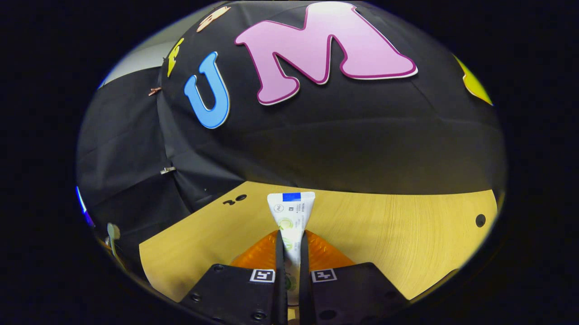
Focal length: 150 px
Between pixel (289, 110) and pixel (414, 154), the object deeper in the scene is pixel (289, 110).
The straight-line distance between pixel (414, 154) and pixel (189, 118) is 879 mm.
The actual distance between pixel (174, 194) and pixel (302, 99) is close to 1016 mm.
